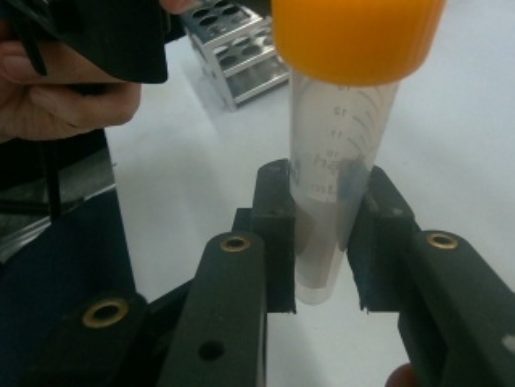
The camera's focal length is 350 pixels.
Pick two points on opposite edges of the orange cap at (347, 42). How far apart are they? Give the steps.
True size ≈ 2.2 cm
Opposite edges: (276, 42), (430, 42)
Size in pixels = 430 - 276 = 154 px
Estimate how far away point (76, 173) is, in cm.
128.3
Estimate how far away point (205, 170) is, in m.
0.301
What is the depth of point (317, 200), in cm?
7.7
